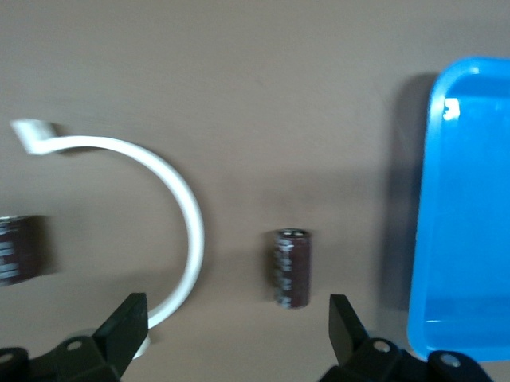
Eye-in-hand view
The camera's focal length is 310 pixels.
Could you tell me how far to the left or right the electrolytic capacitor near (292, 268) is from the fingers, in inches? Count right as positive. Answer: 1.5
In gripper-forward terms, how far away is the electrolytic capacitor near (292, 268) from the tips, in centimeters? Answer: 8.4
